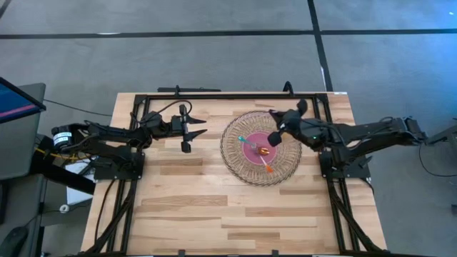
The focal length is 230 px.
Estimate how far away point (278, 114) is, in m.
0.822
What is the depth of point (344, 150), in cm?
90.0
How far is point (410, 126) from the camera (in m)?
0.721
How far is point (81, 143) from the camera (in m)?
0.696
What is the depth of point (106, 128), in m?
0.755
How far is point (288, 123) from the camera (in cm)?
72.2
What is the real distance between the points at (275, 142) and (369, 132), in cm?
28.7
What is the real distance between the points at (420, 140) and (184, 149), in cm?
78.1
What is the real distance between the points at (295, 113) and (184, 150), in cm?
40.2
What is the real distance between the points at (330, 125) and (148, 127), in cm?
60.0
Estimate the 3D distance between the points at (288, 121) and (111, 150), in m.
0.650
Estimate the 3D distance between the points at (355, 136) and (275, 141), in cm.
24.5
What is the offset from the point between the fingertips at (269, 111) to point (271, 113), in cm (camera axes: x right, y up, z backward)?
0.5, -1.2, 1.7
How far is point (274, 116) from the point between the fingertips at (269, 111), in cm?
3.6
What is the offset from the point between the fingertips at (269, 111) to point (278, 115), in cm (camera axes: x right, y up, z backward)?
3.0, -1.7, 2.0
